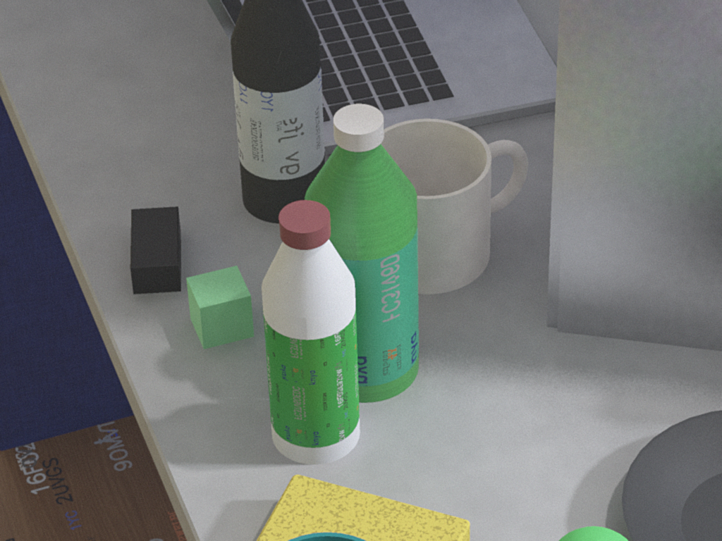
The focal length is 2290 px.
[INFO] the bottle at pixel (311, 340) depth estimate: 1.37 m
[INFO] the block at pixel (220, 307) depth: 1.50 m
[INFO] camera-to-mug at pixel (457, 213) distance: 1.51 m
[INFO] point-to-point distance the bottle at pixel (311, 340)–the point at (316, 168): 0.26 m
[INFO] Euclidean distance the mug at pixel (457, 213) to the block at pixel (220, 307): 0.17 m
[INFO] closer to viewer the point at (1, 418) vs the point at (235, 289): the point at (235, 289)
